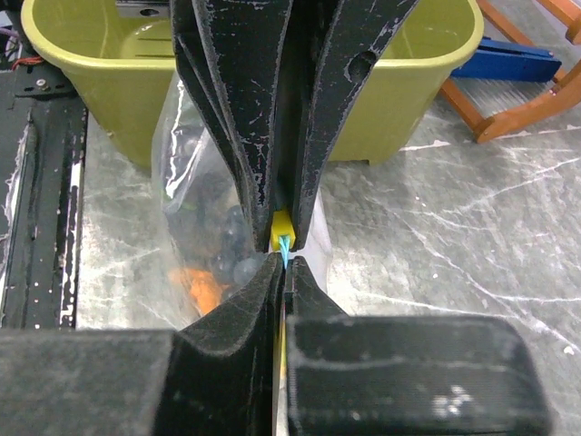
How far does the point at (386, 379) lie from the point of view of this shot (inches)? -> 1.2 in
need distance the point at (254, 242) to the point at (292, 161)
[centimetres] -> 3.6 cm
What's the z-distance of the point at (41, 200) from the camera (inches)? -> 16.4 in
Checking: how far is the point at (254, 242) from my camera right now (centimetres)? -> 14.6 cm
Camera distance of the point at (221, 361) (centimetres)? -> 4.5 cm
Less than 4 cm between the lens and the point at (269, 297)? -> nope
